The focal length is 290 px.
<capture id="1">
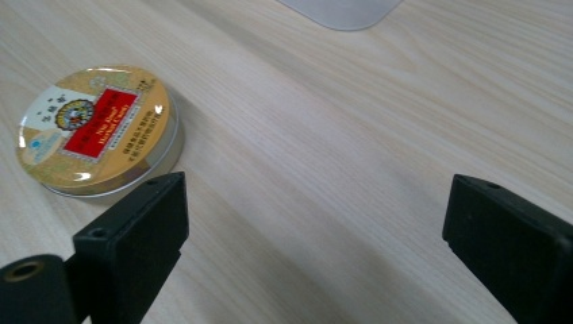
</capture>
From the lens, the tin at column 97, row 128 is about 0.135m away.
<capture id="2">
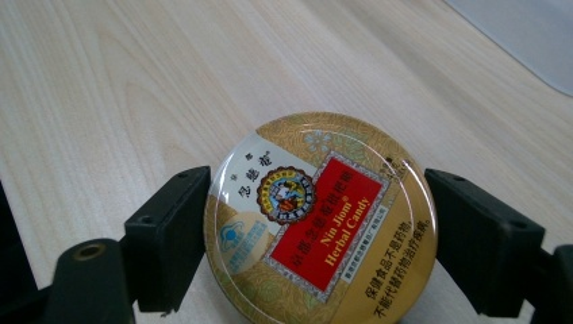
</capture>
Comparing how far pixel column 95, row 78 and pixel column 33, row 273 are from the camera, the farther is pixel column 95, row 78.
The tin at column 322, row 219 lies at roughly 0.080m from the camera.
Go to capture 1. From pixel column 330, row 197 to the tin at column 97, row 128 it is 0.113m.
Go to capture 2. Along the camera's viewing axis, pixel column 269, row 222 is 0.080m out.
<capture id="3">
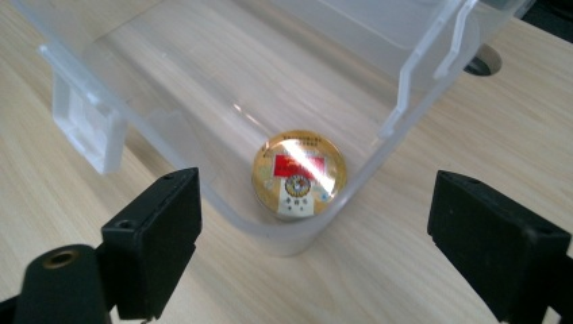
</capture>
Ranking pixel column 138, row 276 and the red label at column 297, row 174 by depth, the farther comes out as the red label at column 297, row 174.
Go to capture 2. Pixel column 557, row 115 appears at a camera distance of 0.134m.
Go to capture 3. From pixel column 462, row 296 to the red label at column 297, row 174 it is 0.144m.
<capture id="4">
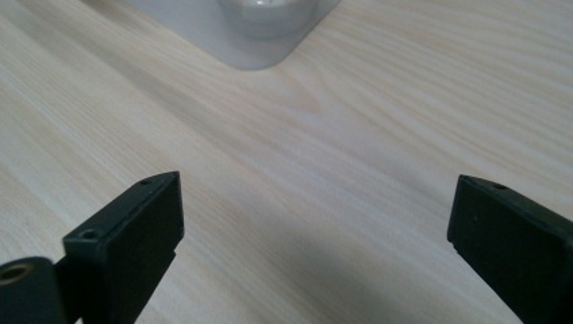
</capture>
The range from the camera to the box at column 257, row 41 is 0.194m.
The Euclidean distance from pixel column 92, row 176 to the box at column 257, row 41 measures 0.128m.
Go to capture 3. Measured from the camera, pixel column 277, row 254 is 0.217m away.
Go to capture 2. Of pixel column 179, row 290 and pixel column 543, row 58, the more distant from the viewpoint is pixel column 543, row 58.
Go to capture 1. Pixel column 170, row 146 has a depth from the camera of 0.140m.
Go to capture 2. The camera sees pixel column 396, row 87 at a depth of 0.142m.
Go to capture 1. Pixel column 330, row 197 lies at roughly 0.141m from the camera.
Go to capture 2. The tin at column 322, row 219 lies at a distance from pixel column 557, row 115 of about 0.132m.
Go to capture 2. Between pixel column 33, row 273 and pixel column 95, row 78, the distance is 0.093m.
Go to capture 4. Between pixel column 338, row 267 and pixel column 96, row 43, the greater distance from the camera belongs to pixel column 96, row 43.
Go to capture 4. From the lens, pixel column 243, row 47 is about 0.192m away.
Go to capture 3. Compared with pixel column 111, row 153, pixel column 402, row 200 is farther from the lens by 0.055m.
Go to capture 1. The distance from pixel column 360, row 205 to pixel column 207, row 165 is 0.079m.
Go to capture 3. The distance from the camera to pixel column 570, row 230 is 0.225m.
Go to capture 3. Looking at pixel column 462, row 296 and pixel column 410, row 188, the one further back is pixel column 410, row 188.
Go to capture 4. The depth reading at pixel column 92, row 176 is 0.160m.
